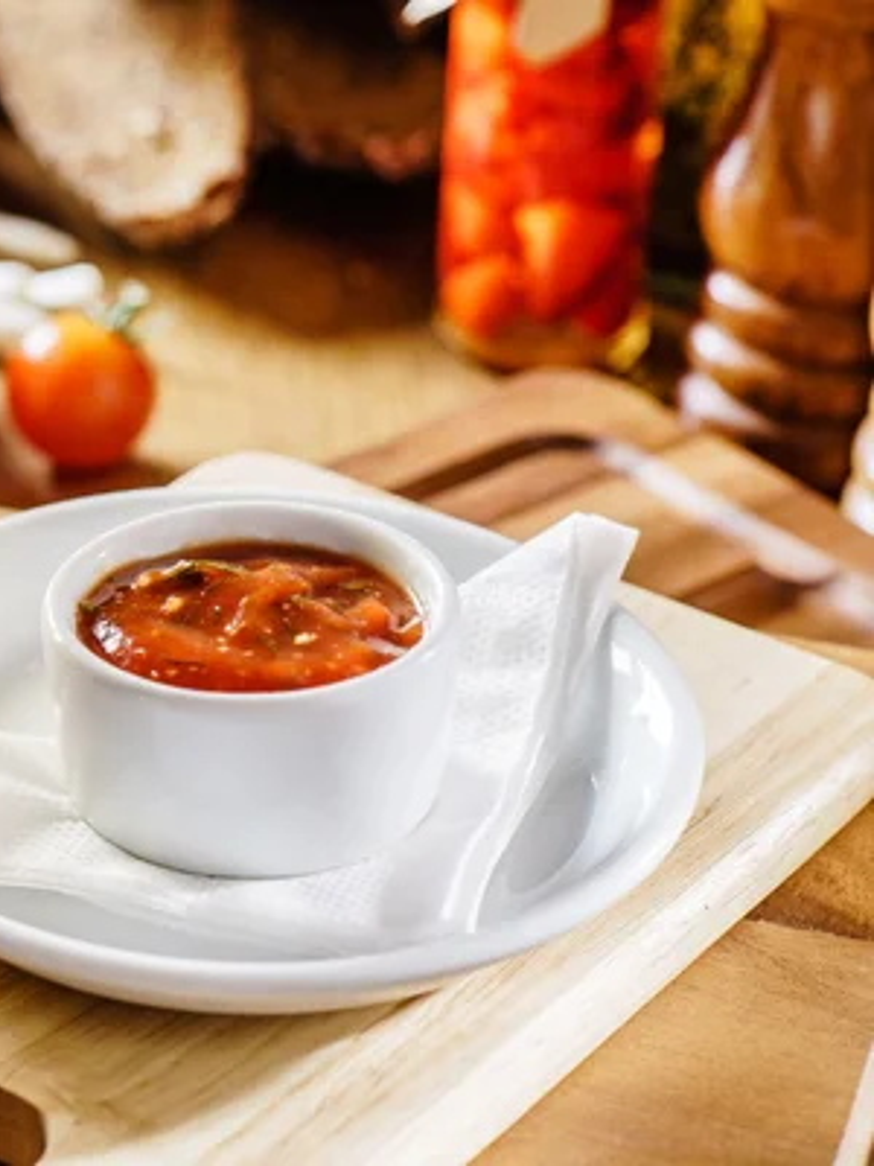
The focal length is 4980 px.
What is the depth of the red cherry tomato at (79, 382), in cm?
105.1
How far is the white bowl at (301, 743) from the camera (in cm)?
82.9
